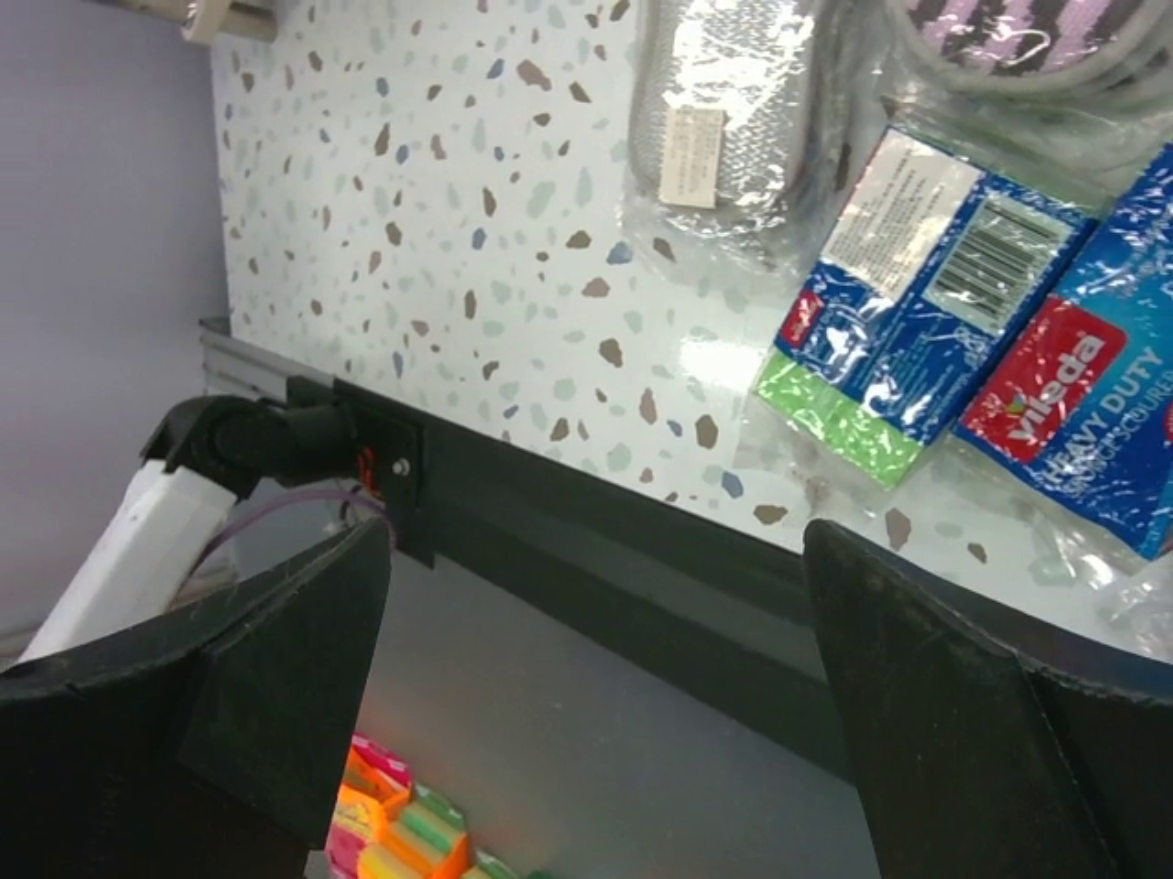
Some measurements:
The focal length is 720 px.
Input: I want to know how far the Vileda-front pack seen at (1073, 412) is from the camera.
(A) 60 cm (B) 37 cm (C) 23 cm (D) 14 cm
Output: C
Input: Give your best guess for how wide the barcode-side pack seen at (946, 251) is.
(A) 12 cm (B) 7 cm
Output: B
Input: So how far away from us is the barcode-side pack seen at (946, 251) in this picture?
(A) 25 cm (B) 40 cm
Output: A
